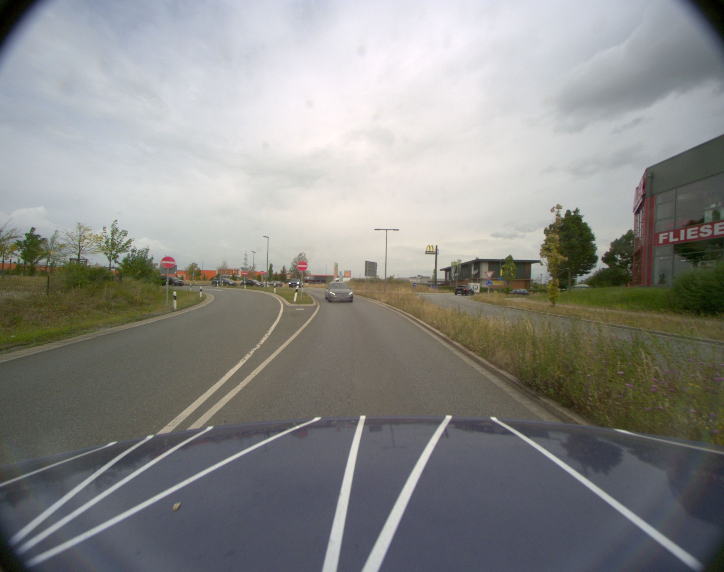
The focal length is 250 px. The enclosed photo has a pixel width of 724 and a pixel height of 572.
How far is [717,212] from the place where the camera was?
60.8 feet

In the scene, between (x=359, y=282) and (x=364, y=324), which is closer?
(x=364, y=324)

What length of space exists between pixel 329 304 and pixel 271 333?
928cm

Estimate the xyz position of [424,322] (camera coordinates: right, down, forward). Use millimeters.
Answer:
(2452, 1334, 10175)

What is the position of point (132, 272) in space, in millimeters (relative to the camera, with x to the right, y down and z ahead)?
(-24473, -1696, 26918)

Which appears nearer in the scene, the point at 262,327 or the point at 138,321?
the point at 262,327

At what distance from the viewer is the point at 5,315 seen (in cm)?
968

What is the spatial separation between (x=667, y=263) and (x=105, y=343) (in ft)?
134

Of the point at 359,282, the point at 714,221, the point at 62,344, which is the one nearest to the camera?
the point at 62,344

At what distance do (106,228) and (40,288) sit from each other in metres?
15.8

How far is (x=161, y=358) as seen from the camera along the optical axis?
5.94 meters

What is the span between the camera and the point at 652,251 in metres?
22.3

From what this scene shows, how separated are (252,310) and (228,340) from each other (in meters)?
7.41

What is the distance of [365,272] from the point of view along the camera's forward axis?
91.6ft

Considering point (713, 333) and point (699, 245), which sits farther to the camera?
point (699, 245)

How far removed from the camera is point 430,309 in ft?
45.7

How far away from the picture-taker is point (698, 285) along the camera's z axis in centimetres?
1194

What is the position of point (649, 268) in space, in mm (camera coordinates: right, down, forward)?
(25345, -1832, 22572)

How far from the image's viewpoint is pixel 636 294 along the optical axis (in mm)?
18114

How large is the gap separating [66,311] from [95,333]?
17.2 ft

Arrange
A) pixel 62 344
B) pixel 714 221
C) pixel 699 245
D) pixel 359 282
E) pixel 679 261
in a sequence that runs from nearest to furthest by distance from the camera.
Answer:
1. pixel 62 344
2. pixel 714 221
3. pixel 699 245
4. pixel 679 261
5. pixel 359 282

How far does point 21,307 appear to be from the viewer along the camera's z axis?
425 inches

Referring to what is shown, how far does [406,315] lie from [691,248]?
3013 centimetres
